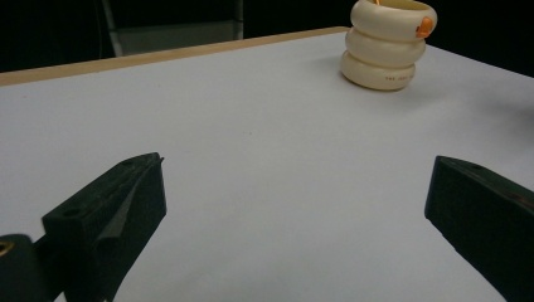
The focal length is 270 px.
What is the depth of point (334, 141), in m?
0.28
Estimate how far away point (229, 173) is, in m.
0.23
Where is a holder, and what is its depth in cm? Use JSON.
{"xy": [386, 43], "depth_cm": 32.8}
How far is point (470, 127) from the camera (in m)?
0.31
